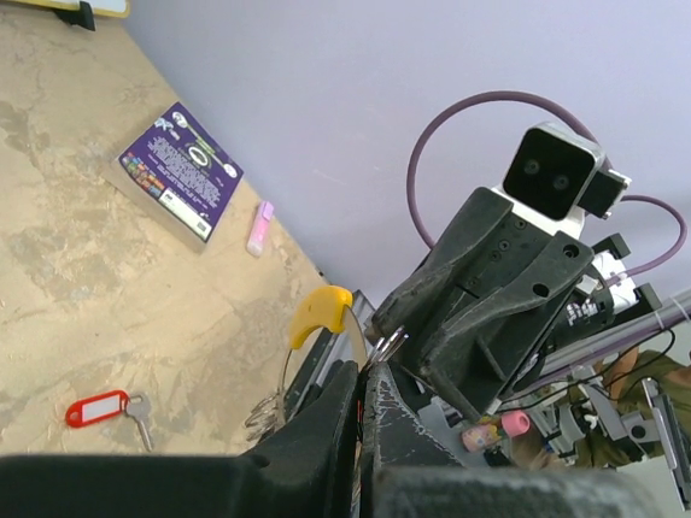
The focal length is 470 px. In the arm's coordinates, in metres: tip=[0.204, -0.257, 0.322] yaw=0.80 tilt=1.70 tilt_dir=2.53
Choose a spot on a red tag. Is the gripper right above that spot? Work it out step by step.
Red tag: at (98, 408)
Where the gripper would land: left of the image
Error right in the image: about 0.005 m
Error up in the image: about 0.143 m
Image right, in the arm's axes = (cos(yaw), sin(yaw)) = (cos(0.80), sin(0.80)) = (0.697, 0.717)
Image up, in the arm's axes = (-sin(yaw), cos(yaw)) = (-0.717, 0.697)
Move = error right * image right + error up * image up = 0.005 * (0.697, 0.717) + 0.143 * (-0.717, 0.697) = (-0.099, 0.103) m
Goal = tip + move = (0.204, -0.257) + (-0.099, 0.103) = (0.105, -0.154) m
Distance to move = sqrt((-0.099)^2 + 0.103^2) = 0.143 m
Lined up (within 0.02 m)? 0.143 >= 0.02, so no
